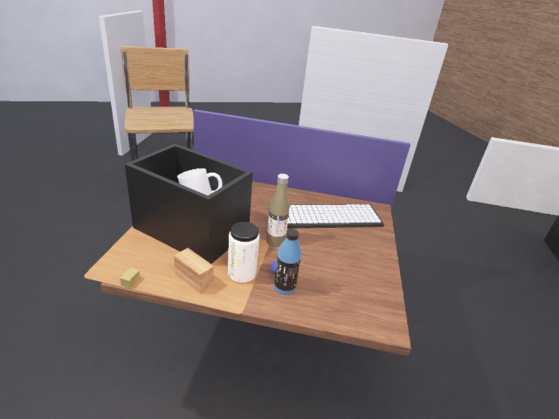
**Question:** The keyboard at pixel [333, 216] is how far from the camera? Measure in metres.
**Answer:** 1.320

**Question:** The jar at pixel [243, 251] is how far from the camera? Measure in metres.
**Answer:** 0.957

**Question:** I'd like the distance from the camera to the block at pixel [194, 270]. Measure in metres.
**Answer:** 0.947

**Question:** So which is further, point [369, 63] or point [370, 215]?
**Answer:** point [369, 63]

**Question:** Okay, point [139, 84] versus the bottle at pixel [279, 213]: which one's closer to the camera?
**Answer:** bottle at pixel [279, 213]

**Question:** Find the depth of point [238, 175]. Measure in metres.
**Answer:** 1.113

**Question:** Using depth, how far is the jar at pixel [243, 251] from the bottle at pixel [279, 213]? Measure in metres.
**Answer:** 0.195

